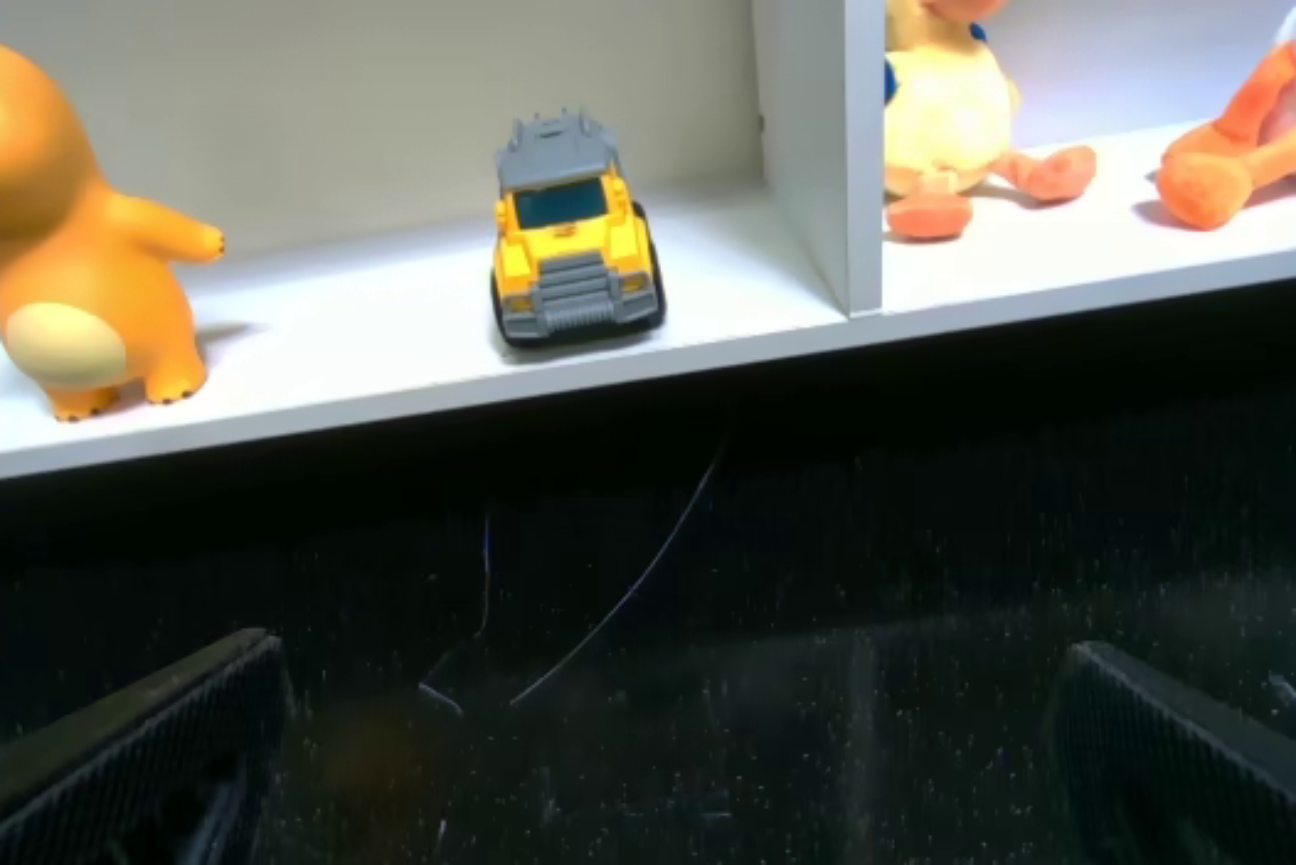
Prompt: Which should a helper touch first if told to work through the objects from left to right in this photo, the toy truck at (575, 274) or the yellow plush duck at (952, 99)?
(A) the toy truck
(B) the yellow plush duck
Response: (A)

Prompt: If you swept your gaze across the photo from one side edge to the other, which edge, right or left, should you start from to reach the yellow plush duck at (952, 99) as late as possible?
(A) left
(B) right
Response: (A)

